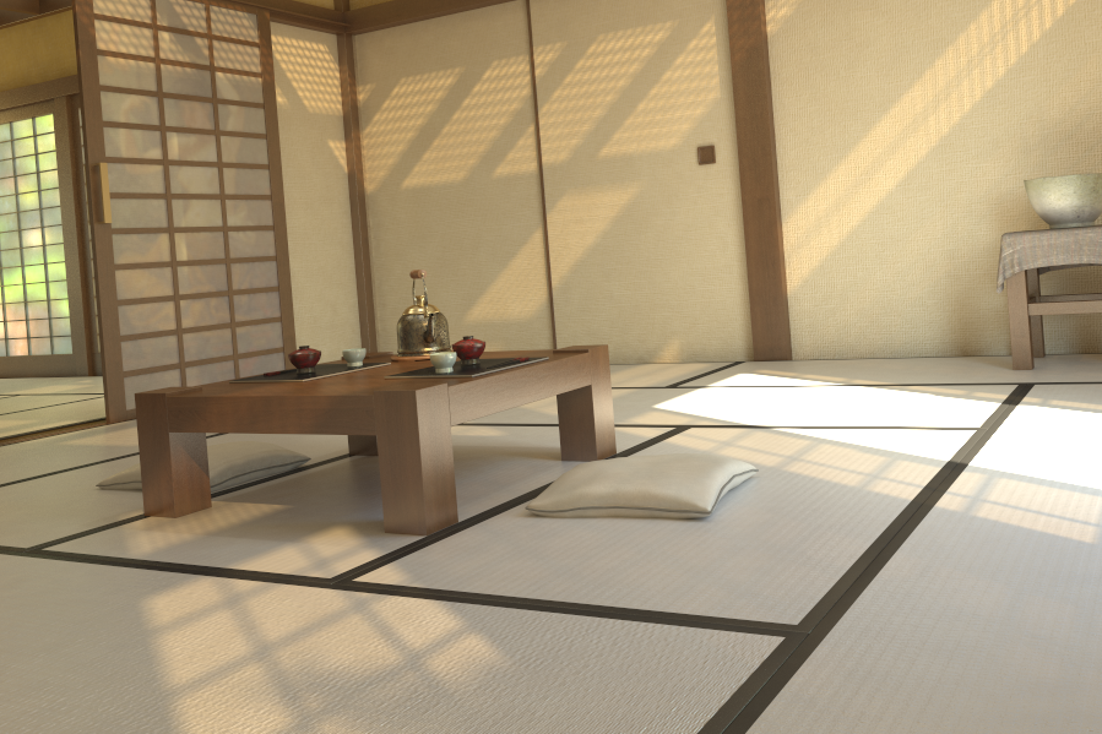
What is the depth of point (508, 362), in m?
3.106
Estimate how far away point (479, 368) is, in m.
3.127
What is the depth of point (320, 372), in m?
3.373
